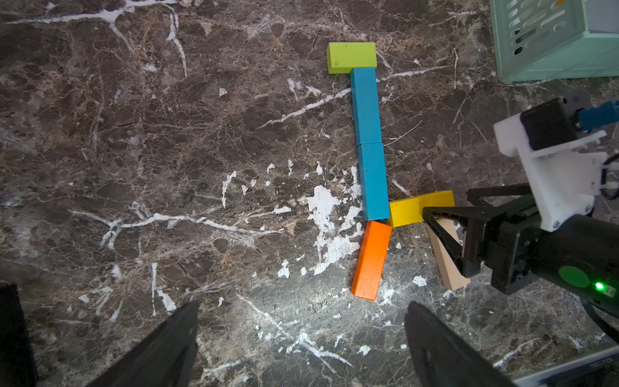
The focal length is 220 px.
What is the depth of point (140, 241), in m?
0.245
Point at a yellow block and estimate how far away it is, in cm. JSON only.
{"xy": [411, 208], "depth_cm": 27.8}
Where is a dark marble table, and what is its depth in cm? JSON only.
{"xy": [168, 168], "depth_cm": 25.1}
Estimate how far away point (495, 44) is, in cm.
31.8
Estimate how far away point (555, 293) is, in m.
0.327
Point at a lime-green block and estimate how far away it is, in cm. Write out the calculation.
Position in the image: (352, 57)
Opposite edges: (326, 58), (376, 56)
Apparent size = √((376 - 326)² + (58 - 56)²) = 50 px
Actual size ≈ 6.4 cm
Depth = focal length × actual size / apparent size = 220 × 6.4 / 50 = 28.2 cm
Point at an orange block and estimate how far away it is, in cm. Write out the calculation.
Position in the image: (371, 260)
Opposite edges: (358, 257), (384, 263)
Apparent size = √((384 - 358)² + (263 - 257)²) = 27 px
Actual size ≈ 3.3 cm
Depth = focal length × actual size / apparent size = 220 × 3.3 / 27 = 26.9 cm
